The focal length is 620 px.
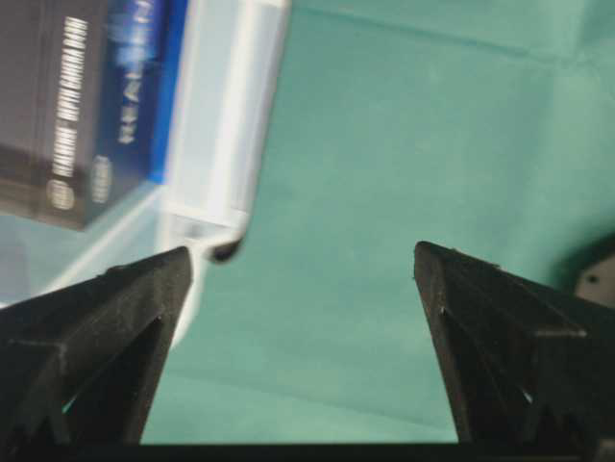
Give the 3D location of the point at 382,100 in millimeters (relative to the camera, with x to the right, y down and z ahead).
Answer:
(45, -78, 356)

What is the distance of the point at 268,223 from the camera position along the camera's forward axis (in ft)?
1.26

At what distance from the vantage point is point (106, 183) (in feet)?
0.91

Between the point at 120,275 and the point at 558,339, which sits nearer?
the point at 558,339

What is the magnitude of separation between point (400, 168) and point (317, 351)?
0.434 ft

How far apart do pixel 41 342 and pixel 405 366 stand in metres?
0.34

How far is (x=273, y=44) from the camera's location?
0.20 metres

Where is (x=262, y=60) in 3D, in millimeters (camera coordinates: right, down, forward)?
(-13, -56, 196)

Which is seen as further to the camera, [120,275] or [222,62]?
[222,62]

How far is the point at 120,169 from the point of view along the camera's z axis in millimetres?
292

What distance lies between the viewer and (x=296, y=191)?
1.238ft

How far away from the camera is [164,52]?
31.4 cm

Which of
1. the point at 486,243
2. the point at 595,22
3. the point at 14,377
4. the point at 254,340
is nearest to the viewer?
the point at 14,377

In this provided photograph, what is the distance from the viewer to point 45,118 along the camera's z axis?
0.797 feet

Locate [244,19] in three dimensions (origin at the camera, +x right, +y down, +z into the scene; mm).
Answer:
(-18, -65, 186)

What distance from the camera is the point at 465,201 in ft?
1.22

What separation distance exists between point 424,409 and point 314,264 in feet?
0.41

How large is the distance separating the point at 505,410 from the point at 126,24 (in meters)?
0.21

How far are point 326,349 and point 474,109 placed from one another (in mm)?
177

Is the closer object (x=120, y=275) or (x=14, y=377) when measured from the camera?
(x=14, y=377)

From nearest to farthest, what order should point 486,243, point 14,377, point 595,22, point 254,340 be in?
point 14,377 → point 595,22 → point 486,243 → point 254,340

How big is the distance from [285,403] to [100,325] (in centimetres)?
33.6

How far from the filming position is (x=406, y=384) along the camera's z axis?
414mm
